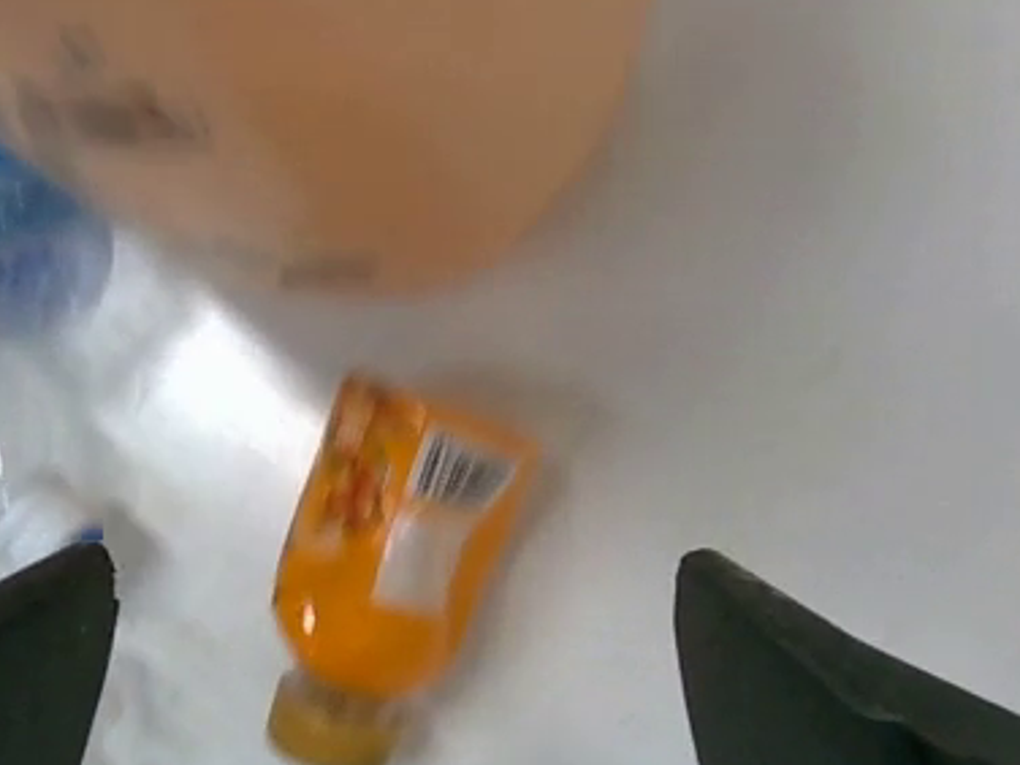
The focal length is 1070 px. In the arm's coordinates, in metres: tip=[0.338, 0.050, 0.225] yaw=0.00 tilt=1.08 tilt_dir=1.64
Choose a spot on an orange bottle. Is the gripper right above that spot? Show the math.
Orange bottle: pixel (394, 538)
Spot straight below the gripper: (497, 623)
Error right in the image ≈ -0.023 m
Error up in the image ≈ 0.021 m
Image right, in the arm's axes = (cos(yaw), sin(yaw)) = (cos(0.00), sin(0.00)) = (1.000, 0.000)
Image up, in the arm's axes = (-sin(yaw), cos(yaw)) = (0.000, 1.000)
Move = error right · image right + error up · image up = -0.023 · (1.000, 0.000) + 0.021 · (0.000, 1.000) = (-0.023, 0.021) m
Goal = tip + move = (0.338, 0.050) + (-0.023, 0.021) = (0.315, 0.071) m
Length of the move = √((-0.023)² + 0.021²) = 0.031 m
Lined up (within 0.02 m)? 0.031 ≥ 0.02, so no
